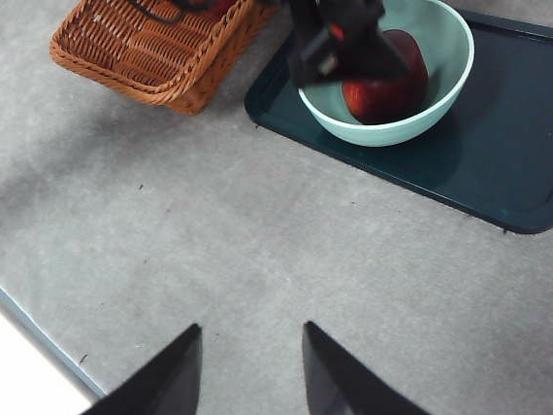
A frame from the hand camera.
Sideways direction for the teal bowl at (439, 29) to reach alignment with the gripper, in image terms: left.
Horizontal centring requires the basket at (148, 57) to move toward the right.
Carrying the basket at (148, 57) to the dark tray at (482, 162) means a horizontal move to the right in the frame.
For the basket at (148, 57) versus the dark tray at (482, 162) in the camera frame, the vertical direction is up.
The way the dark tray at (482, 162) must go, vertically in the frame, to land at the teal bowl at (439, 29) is up.
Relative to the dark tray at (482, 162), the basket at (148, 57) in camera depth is farther.
